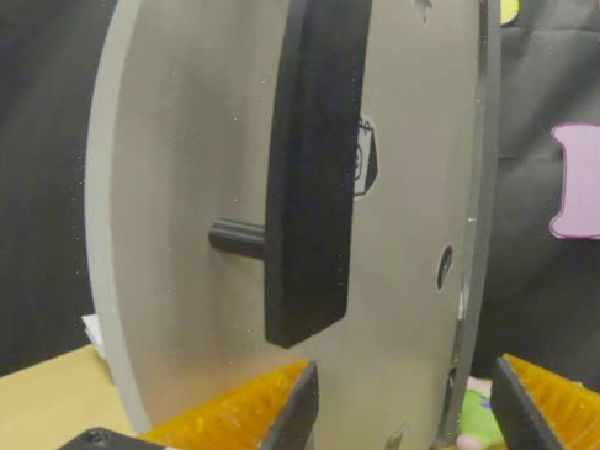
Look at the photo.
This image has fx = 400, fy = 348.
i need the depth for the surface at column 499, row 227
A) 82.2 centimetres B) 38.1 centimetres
A
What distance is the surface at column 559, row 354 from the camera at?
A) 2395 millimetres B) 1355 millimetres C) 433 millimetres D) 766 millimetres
D
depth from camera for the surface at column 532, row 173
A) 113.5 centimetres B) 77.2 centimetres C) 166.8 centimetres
B
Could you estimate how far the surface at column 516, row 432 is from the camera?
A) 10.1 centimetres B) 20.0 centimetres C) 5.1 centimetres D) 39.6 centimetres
A
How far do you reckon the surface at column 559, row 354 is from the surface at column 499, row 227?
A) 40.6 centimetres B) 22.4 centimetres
A
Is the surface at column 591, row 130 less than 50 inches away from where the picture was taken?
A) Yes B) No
A
